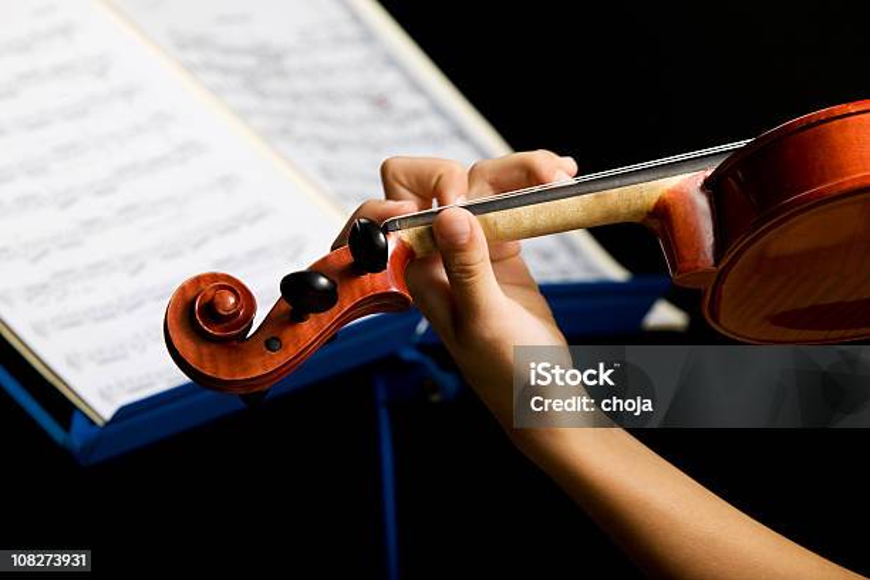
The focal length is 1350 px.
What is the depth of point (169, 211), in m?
0.715
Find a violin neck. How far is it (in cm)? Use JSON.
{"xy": [570, 202], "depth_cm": 57.2}
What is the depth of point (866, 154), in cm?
51.8
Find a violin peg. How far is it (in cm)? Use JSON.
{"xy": [309, 293], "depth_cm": 53.1}
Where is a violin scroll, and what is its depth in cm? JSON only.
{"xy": [286, 326], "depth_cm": 55.7}
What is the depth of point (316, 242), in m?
0.737
